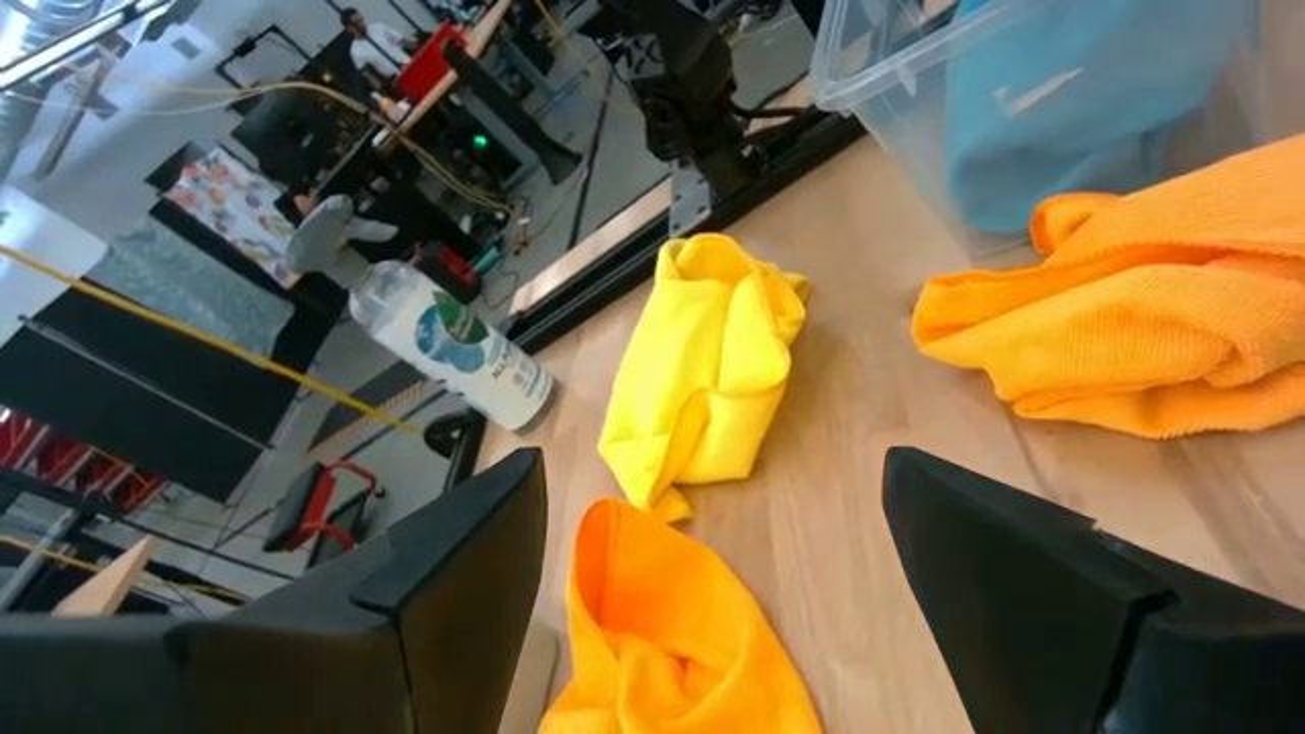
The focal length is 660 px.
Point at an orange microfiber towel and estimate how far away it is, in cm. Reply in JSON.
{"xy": [1134, 337], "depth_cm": 25.1}
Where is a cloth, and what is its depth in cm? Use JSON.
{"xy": [704, 363], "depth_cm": 44.4}
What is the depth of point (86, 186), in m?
4.438
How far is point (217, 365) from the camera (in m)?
4.019
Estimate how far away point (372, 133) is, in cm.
407.0
